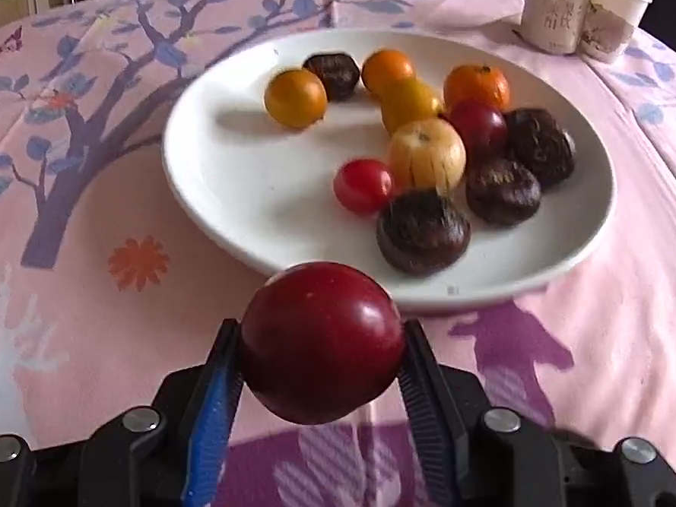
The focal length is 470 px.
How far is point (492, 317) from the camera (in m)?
0.201
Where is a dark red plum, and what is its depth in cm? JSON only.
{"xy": [321, 342], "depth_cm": 9.7}
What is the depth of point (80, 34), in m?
0.418
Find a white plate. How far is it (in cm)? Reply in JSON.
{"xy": [220, 181], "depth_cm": 24.5}
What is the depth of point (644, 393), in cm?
16.9
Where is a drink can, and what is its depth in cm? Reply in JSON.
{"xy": [555, 6], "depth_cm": 37.7}
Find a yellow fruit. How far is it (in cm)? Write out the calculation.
Pixel: (427, 154)
Edges: (388, 152), (465, 158)
Apparent span = √((465 − 388)² + (158 − 152)²) = 77 px
Actual span ≈ 4.0 cm
Distance = focal length × actual span / apparent span = 470 × 4.0 / 77 = 24.4 cm
